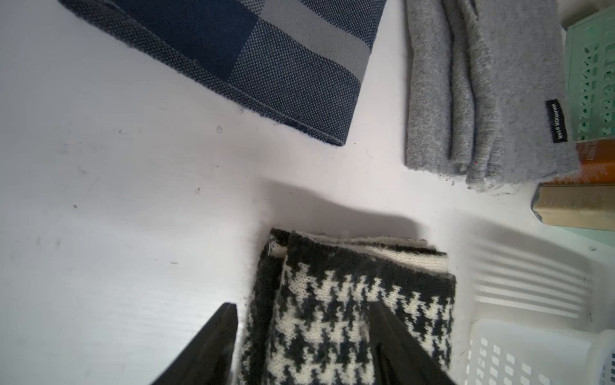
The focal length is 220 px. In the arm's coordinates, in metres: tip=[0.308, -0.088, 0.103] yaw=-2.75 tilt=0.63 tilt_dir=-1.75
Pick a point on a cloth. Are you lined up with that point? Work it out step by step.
Cloth: pixel (280, 55)
Spot straight below the gripper: (271, 267)
Error right in the image ≈ 0.008 m
Error up in the image ≈ 0.153 m
Image right, in the arm's axes = (cos(yaw), sin(yaw)) = (cos(-2.75), sin(-2.75)) = (-0.924, -0.382)
Image up, in the arm's axes = (-sin(yaw), cos(yaw)) = (0.382, -0.924)
Move = error right · image right + error up · image up = 0.008 · (-0.924, -0.382) + 0.153 · (0.382, -0.924) = (0.051, -0.144) m
Target = tip + move = (0.308, -0.088) + (0.051, -0.144) = (0.359, -0.232) m
Distance to move = √(0.051² + (-0.144)²) = 0.153 m
Lined up (within 0.02 m)? 0.153 ≥ 0.02, so no
